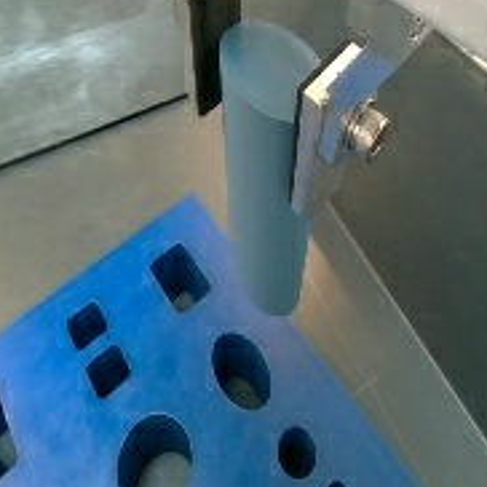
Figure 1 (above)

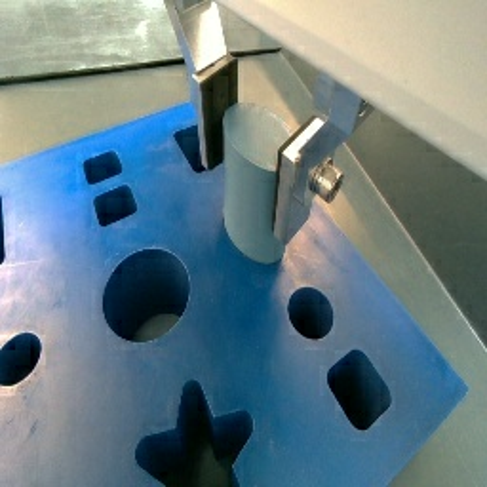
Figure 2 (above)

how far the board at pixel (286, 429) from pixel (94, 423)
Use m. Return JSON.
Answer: {"estimate_m": 0.079}
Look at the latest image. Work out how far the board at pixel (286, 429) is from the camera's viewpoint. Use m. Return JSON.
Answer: {"estimate_m": 0.122}
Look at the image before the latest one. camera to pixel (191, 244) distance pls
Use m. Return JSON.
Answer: {"estimate_m": 0.323}
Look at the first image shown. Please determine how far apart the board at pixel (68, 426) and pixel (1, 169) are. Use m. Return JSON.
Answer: {"estimate_m": 0.272}
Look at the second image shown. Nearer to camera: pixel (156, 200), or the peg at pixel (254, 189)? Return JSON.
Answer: {"estimate": "peg at pixel (254, 189)"}
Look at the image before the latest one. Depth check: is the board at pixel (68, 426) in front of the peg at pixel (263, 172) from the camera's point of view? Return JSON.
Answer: {"estimate": false}
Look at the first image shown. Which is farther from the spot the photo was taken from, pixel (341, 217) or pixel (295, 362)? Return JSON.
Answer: {"estimate": "pixel (341, 217)"}
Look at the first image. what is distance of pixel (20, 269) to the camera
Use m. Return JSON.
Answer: {"estimate_m": 0.373}
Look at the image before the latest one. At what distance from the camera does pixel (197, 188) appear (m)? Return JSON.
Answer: {"estimate_m": 0.420}
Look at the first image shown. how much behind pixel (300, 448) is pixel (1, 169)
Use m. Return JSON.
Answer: {"estimate_m": 0.169}
